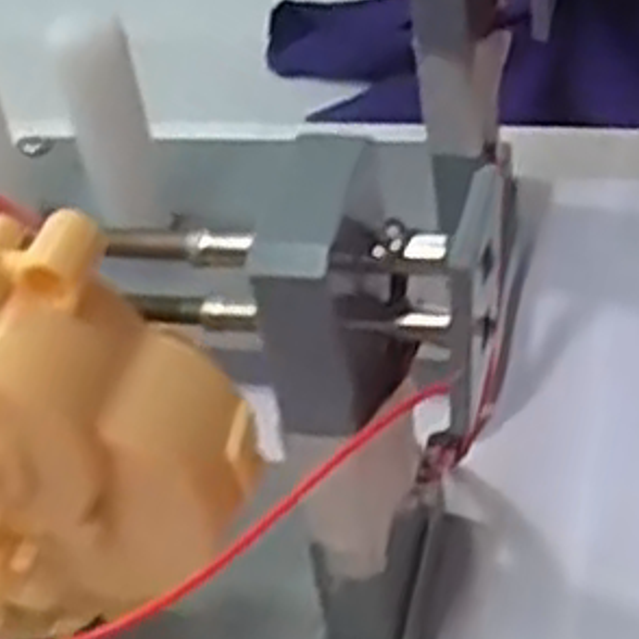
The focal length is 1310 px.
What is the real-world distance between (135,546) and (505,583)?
7.0 centimetres

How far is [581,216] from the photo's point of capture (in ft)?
0.924

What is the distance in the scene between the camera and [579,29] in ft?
1.360

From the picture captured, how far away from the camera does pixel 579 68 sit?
416mm

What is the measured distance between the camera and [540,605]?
8.29 inches

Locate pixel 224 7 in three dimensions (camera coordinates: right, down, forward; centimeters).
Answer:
(-5.1, -16.8, 69.6)

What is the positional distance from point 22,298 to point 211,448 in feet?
0.097

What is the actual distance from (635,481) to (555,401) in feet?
0.081

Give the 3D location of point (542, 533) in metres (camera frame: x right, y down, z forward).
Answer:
(0.037, 0.035, 0.220)

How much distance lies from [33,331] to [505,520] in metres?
0.098

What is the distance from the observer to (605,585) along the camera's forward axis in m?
0.210

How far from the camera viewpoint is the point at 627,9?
41.8cm

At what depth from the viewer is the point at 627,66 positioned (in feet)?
1.378

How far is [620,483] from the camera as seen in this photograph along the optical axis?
22.5 centimetres

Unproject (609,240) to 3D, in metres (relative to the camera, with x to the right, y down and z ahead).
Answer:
(0.062, -0.017, 0.275)

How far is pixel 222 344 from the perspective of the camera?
17.9 centimetres
